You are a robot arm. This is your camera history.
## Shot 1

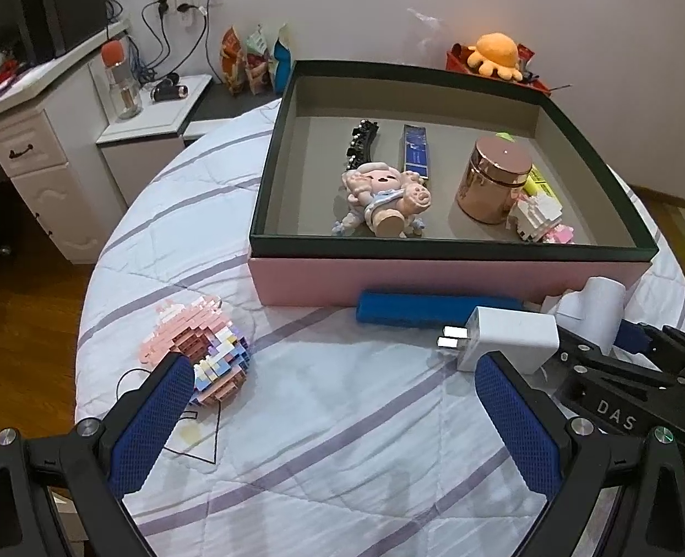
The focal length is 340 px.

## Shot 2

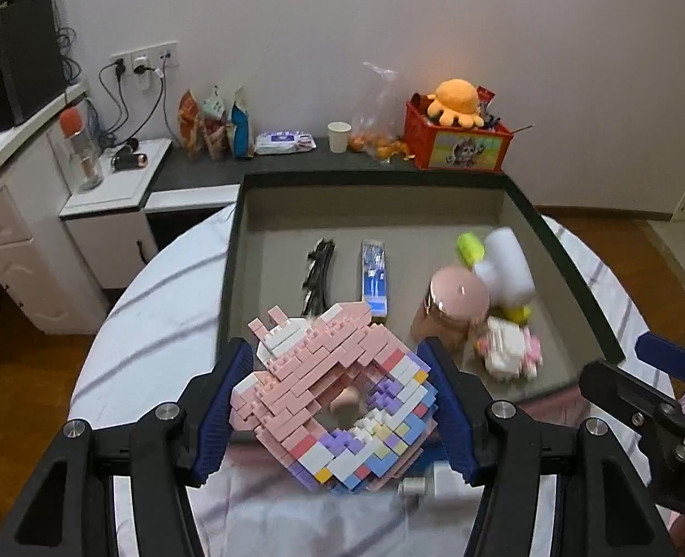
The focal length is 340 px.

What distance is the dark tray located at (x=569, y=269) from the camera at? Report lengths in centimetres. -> Close to 24.9 centimeters.
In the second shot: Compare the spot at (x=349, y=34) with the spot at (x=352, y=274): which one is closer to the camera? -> Closer: the spot at (x=352, y=274)
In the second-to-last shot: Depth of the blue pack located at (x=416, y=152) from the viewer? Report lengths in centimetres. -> Roughly 26.1 centimeters.
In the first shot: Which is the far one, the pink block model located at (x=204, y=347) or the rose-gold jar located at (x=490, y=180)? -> The farther one is the rose-gold jar.
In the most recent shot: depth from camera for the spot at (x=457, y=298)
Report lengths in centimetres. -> Roughly 21.7 centimeters.
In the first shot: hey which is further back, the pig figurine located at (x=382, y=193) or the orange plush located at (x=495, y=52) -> My answer is the orange plush.
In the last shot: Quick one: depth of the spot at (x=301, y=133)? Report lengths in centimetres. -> 108.9 centimeters from the camera.
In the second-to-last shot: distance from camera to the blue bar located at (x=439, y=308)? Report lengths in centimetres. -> The depth is 18.4 centimeters.
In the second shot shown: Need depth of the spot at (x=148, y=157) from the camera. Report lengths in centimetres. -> 92.7 centimeters.
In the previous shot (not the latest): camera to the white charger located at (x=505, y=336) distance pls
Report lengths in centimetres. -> Close to 15.6 centimeters.
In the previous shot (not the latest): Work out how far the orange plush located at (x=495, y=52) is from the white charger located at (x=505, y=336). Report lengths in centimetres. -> My estimate is 104.4 centimeters.
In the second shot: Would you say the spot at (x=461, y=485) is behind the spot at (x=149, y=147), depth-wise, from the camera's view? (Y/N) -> N
